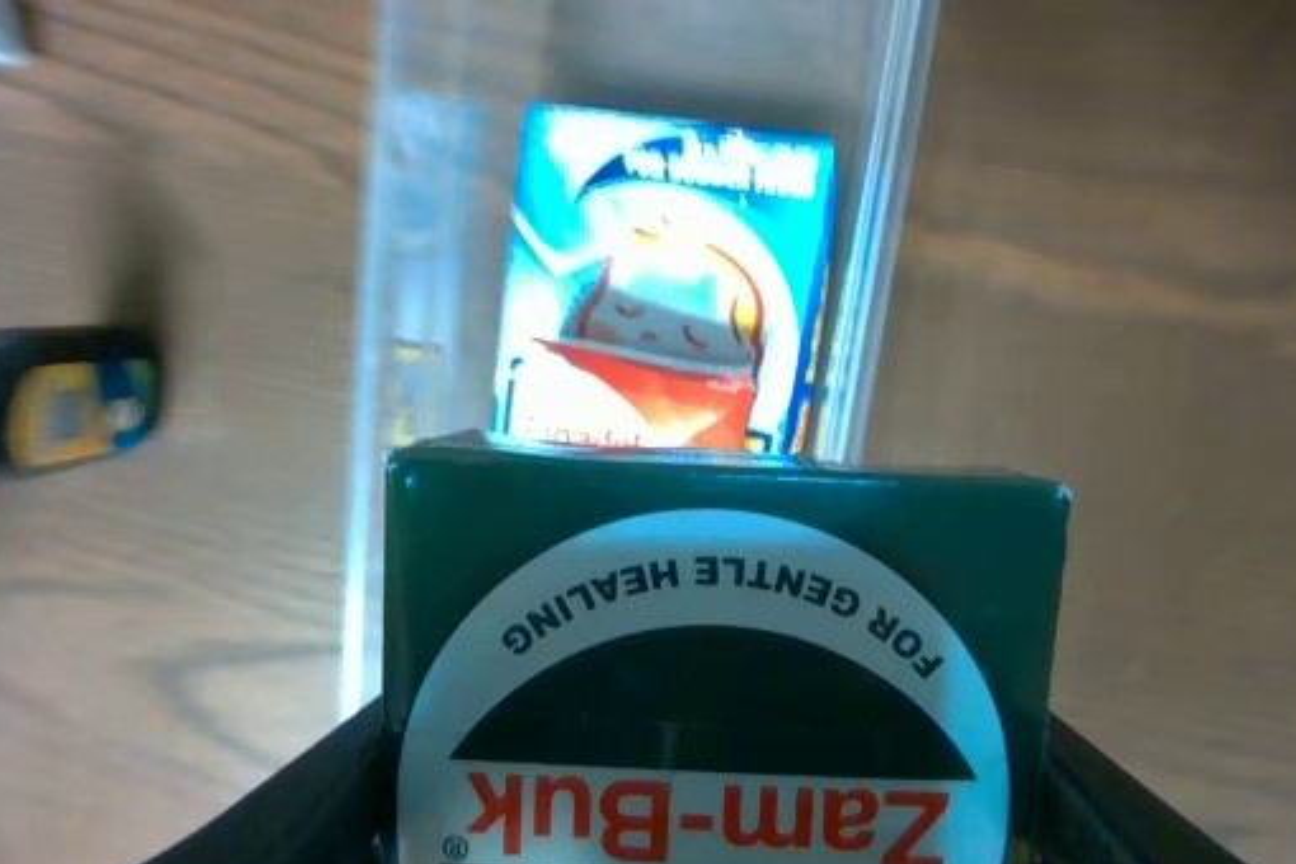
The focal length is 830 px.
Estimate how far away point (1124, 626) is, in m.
0.309
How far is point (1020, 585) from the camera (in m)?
0.074
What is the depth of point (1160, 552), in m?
0.303
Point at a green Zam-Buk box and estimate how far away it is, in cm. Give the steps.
Location: (720, 644)
Opposite edges: (384, 673), (1047, 685)
Size in pixels = √((1047 - 384)² + (685 - 673)²) = 663 px
Real size ≈ 6.0 cm
Distance = focal length · real size / size in pixels = 830 · 6.0 / 663 = 7.5 cm
